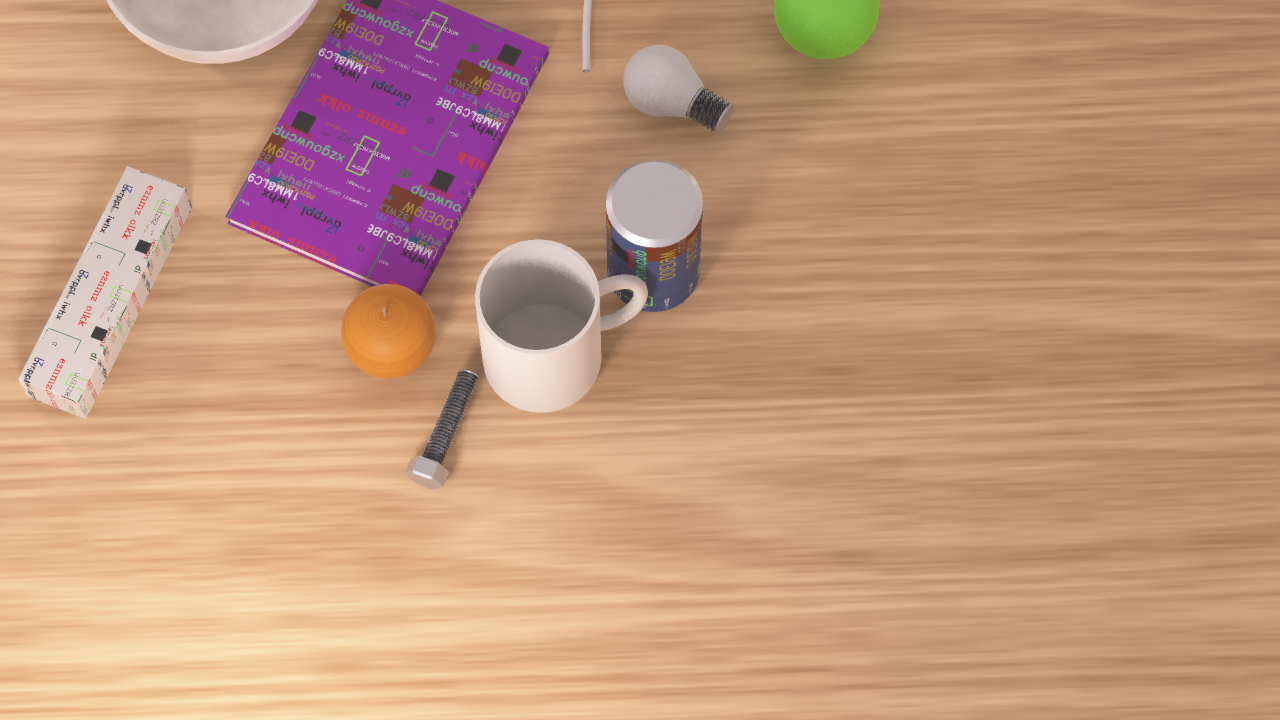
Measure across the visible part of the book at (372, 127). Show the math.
Actual size ≈ 15.3 cm
Edges: (298, 87), (479, 184)
Apparent size = sqrt((479 - 298)^2 + (184 - 87)^2) = 205 px
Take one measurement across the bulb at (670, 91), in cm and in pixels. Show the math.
Actual size ≈ 7.5 cm
Edges: (633, 56), (708, 128)
Apparent size = sqrt((708 - 633)^2 + (128 - 56)^2) = 104 px
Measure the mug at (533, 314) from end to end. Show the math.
Actual size ≈ 10.3 cm
Edges: (479, 279), (600, 358)
Apparent size = sqrt((600 - 479)^2 + (358 - 279)^2) = 145 px
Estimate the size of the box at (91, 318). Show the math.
Actual size ≈ 18.0 cm
Edges: (49, 404), (162, 179)
Apparent size = sqrt((162 - 49)^2 + (404 - 179)^2) = 252 px
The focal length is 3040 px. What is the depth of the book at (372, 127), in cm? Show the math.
Depth = focal length * actual size / apparent size = 3040 * 15.3 / 205 = 226.9 cm
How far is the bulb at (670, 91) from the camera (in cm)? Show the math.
Depth = focal length * actual size / apparent size = 3040 * 7.5 / 104 = 219.2 cm
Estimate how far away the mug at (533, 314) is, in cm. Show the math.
Depth = focal length * actual size / apparent size = 3040 * 10.3 / 145 = 215.9 cm
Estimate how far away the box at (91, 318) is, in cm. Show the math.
Depth = focal length * actual size / apparent size = 3040 * 18.0 / 252 = 217.1 cm
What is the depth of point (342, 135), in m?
2.19
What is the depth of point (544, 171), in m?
2.20
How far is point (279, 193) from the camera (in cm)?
217.8
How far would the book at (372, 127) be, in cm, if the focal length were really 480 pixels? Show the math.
Depth = focal length * actual size / apparent size = 480 * 15.3 / 205 = 35.8 cm
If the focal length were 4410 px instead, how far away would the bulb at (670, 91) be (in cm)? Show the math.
Depth = focal length * actual size / apparent size = 4410 * 7.5 / 104 = 318.0 cm
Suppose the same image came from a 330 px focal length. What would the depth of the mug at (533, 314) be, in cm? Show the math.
Depth = focal length * actual size / apparent size = 330 * 10.3 / 145 = 23.4 cm
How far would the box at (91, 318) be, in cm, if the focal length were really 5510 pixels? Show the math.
Depth = focal length * actual size / apparent size = 5510 * 18.0 / 252 = 393.6 cm
